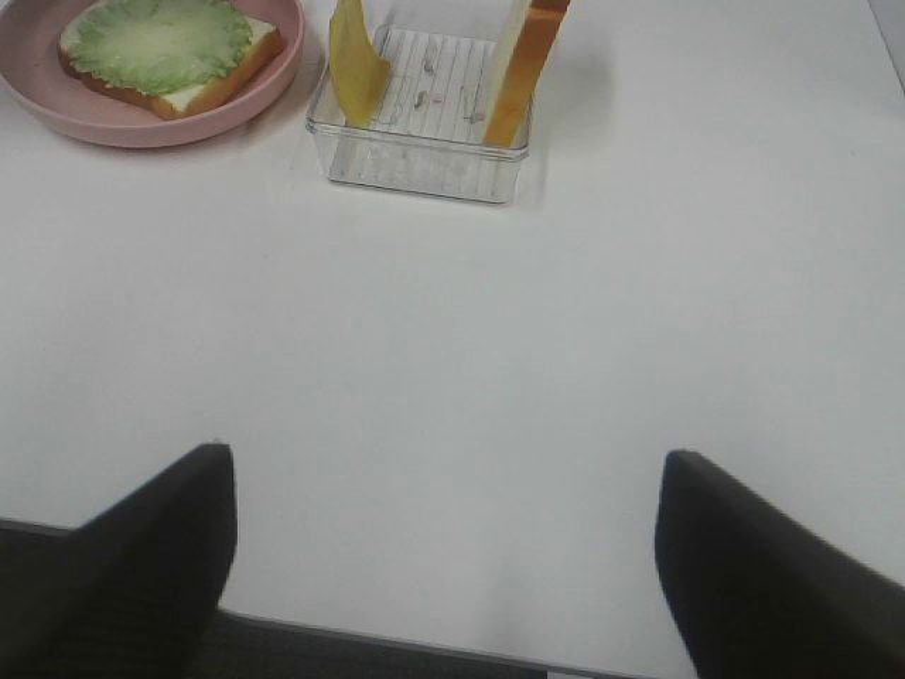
Operator: To come at the bread near (193, 99) from its side facing the gripper, should you approach it from its right or left, in the camera's view?
Robot: Right
Operator: If the photo is flipped horizontally, on which side of the cheese near (359, 74) would the bread near (193, 99) appear: left or right?
Robot: Right
